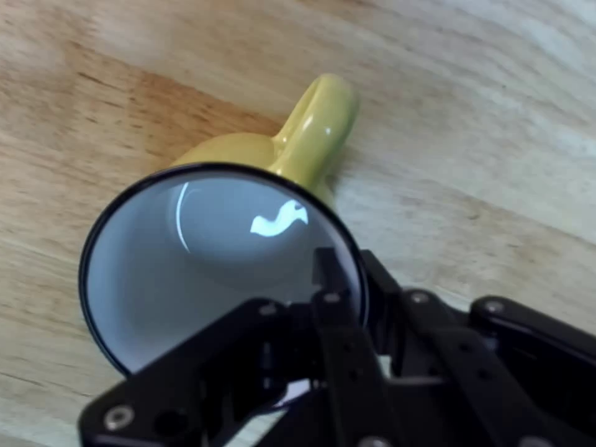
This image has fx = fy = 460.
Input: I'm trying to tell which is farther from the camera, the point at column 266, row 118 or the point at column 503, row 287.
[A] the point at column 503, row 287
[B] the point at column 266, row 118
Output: A
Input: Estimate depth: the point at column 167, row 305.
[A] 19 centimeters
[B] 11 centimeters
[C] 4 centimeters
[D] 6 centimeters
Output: A
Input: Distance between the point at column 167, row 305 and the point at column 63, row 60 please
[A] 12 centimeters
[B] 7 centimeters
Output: A
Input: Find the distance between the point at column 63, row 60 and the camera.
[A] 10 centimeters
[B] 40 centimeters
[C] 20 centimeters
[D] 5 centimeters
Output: C
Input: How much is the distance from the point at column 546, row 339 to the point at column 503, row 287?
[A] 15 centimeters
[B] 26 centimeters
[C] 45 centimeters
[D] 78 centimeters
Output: A
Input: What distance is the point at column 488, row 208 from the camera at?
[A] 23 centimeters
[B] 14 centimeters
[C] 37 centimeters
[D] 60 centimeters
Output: A
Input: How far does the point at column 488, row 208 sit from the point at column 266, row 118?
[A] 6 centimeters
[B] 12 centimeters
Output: B
